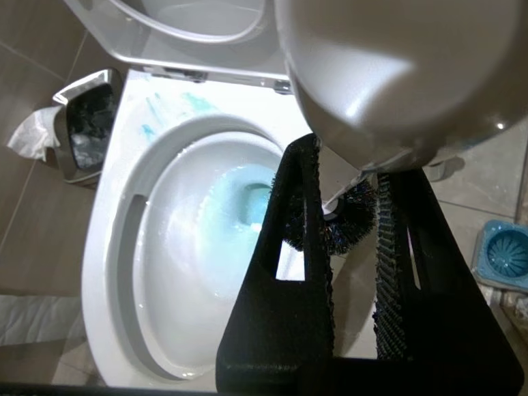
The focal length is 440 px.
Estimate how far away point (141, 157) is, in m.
0.68
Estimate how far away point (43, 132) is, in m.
0.89
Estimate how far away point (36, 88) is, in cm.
89.1
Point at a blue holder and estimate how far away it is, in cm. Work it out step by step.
Position in the image: (512, 249)
Edge pixels: (506, 285), (520, 225)
Size in pixels = √((520 - 506)² + (285 - 225)²) = 62 px
Actual size ≈ 10.3 cm
Depth = focal length · actual size / size in pixels = 440 · 10.3 / 62 = 73.1 cm
